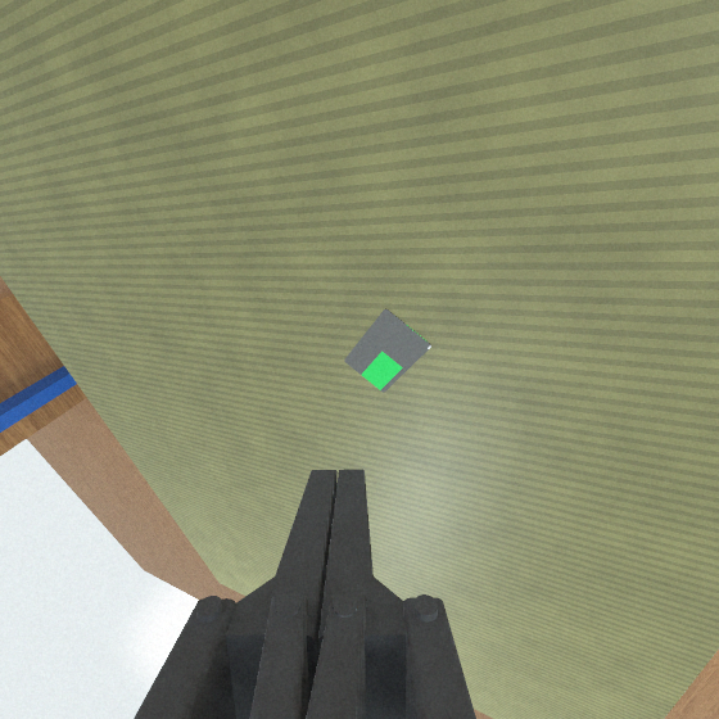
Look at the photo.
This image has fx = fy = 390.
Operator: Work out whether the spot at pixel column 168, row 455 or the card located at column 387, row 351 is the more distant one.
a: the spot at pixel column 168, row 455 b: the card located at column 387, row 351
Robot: a
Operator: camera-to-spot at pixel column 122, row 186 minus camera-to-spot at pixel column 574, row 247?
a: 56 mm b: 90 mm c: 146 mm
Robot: c
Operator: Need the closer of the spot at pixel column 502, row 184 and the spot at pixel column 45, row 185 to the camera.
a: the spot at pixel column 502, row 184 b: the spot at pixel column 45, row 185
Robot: a
